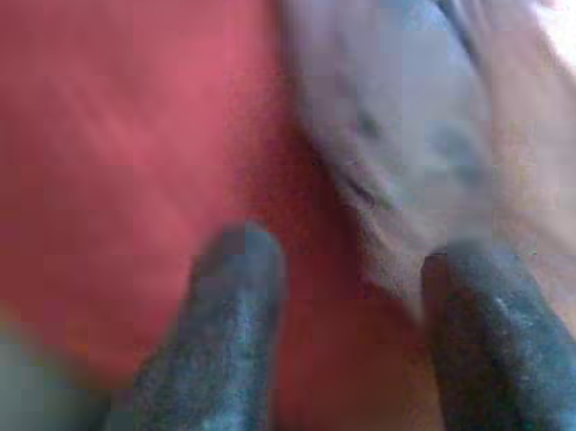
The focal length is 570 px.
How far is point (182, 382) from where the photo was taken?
0.203 ft

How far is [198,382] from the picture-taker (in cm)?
6.1

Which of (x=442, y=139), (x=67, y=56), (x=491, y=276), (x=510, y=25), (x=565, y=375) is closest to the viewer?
(x=565, y=375)

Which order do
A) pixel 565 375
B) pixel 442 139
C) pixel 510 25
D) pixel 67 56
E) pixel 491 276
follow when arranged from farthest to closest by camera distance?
pixel 442 139
pixel 510 25
pixel 67 56
pixel 491 276
pixel 565 375

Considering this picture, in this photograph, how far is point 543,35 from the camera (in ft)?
0.982

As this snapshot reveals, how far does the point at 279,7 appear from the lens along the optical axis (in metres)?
0.388

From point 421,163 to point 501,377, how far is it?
344 mm

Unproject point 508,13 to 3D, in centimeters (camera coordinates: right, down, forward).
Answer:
(12.4, -11.5, 31.9)

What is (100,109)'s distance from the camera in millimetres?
293

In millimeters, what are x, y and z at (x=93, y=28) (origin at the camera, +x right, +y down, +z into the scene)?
(-88, -84, 262)

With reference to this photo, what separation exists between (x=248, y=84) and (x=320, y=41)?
5.7 cm

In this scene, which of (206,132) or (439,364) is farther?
(206,132)

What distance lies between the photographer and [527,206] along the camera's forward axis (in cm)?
32.9

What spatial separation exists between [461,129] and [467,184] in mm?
36

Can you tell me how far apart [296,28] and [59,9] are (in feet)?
0.615

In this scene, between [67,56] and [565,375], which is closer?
[565,375]

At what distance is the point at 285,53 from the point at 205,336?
0.368 metres

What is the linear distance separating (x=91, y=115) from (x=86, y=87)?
0.67 inches

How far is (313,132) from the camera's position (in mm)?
442

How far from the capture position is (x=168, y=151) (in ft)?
1.175

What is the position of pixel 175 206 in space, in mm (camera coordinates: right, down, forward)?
(-77, -6, 392)

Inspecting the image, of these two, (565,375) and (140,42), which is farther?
(140,42)

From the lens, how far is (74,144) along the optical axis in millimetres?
295
